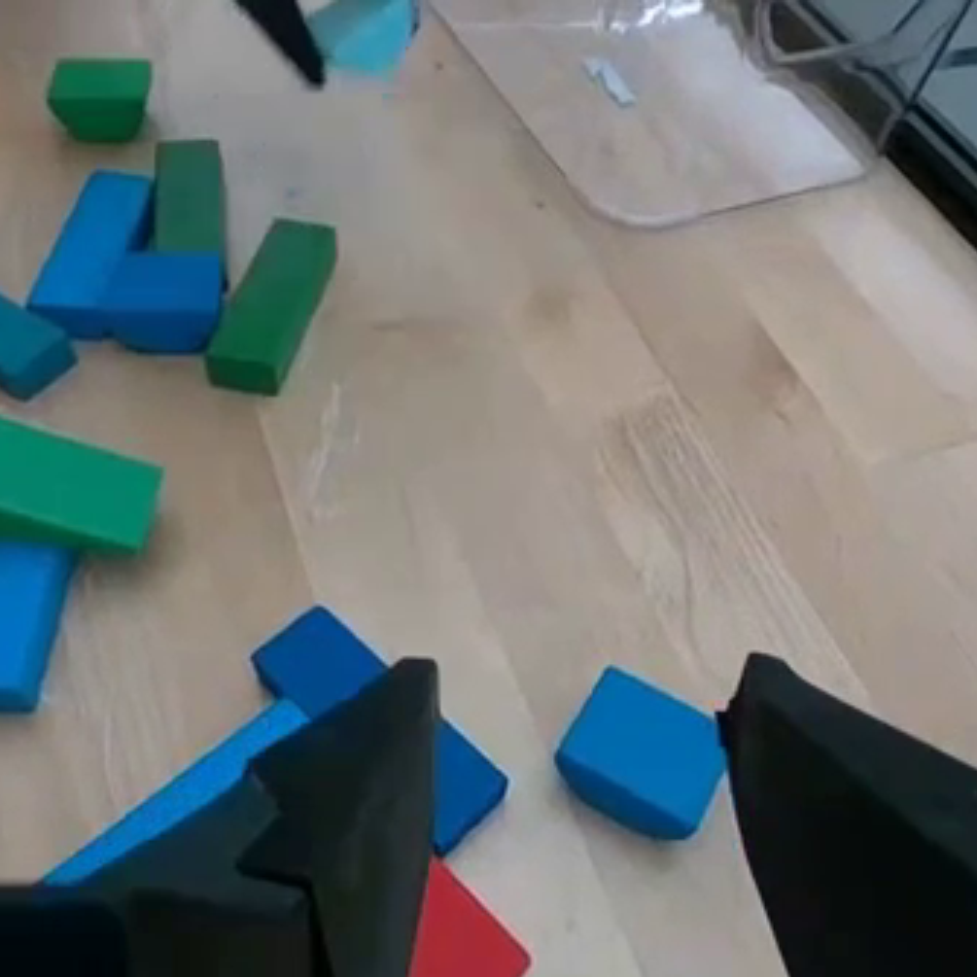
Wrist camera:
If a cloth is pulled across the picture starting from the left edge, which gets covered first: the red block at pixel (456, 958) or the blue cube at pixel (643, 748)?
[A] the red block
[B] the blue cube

A

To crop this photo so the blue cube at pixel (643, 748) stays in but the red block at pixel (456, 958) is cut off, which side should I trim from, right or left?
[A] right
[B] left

B

